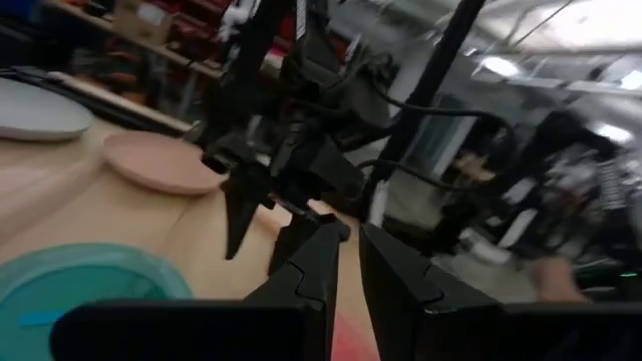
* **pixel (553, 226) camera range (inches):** 137.2
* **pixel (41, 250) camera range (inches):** 12.2
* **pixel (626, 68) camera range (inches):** 133.2
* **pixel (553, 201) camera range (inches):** 136.6
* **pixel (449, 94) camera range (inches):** 177.9
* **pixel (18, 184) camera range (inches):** 15.0
